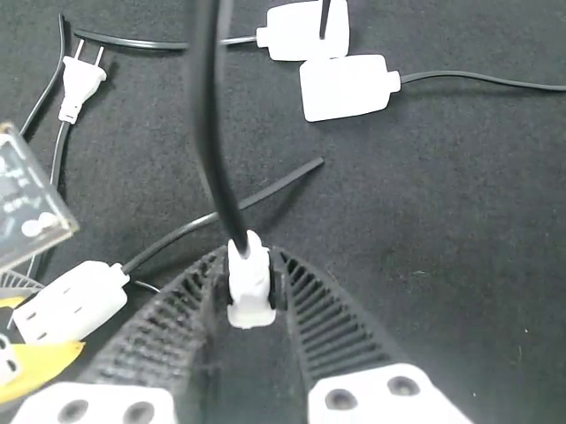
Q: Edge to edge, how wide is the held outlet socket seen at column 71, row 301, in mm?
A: 32 mm
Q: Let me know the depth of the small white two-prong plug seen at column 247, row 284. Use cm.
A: 11.8 cm
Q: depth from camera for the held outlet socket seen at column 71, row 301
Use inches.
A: 7.8 in
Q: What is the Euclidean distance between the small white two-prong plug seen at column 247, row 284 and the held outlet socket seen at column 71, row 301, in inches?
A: 4.9 in
